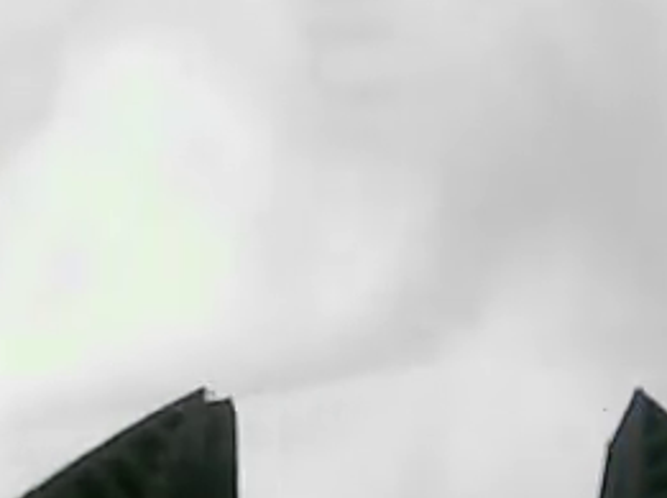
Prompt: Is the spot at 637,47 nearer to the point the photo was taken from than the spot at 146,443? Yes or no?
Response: No

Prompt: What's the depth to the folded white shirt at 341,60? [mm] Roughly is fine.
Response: 188 mm

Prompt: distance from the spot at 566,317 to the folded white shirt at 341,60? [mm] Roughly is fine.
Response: 57 mm

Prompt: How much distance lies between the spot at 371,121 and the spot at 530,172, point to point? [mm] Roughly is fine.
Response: 27 mm

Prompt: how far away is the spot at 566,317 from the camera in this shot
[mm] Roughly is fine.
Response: 194 mm

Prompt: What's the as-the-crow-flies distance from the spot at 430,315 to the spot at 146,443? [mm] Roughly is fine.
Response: 83 mm

